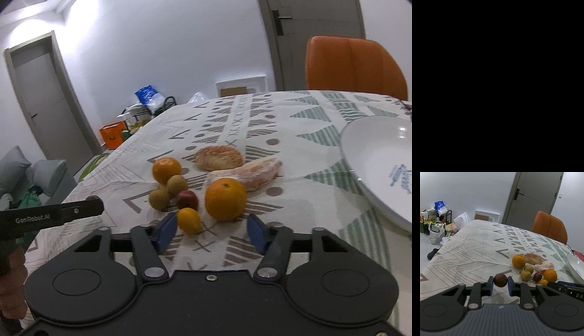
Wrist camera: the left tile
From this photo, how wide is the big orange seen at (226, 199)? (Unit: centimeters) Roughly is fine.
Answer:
4
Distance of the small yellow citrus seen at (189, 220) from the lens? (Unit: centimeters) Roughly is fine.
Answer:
17
